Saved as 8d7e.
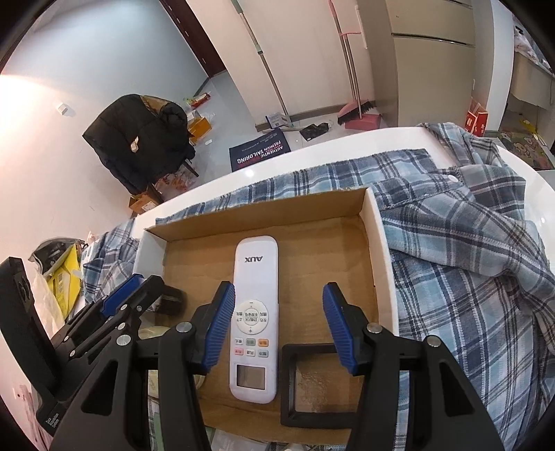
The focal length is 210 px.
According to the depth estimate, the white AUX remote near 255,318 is 16.0 cm from the camera.
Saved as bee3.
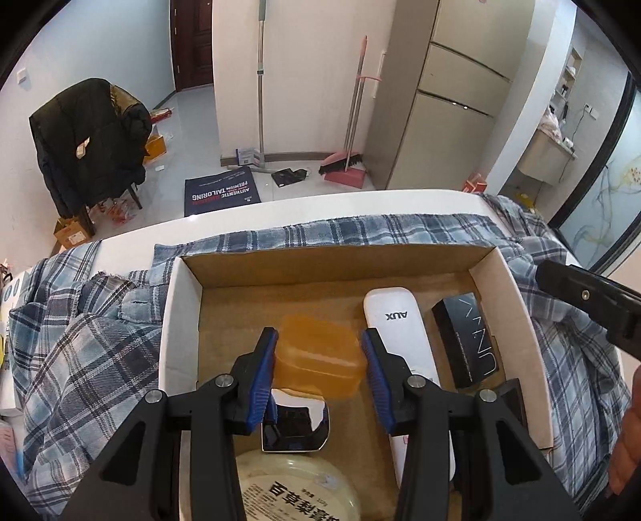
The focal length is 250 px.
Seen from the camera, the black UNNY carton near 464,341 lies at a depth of 14.7 cm.
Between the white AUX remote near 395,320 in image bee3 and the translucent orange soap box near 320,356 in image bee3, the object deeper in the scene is the white AUX remote.
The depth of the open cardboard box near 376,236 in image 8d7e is 13.9 cm.
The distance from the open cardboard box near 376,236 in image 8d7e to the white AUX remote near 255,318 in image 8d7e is 11.2 cm.
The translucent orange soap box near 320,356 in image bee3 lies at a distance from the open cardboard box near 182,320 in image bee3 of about 8.3 cm.
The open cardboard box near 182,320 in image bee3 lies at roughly 12.3 cm from the camera.
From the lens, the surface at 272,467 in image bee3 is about 7.6 cm away.
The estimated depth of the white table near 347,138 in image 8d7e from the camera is 25.1 cm.
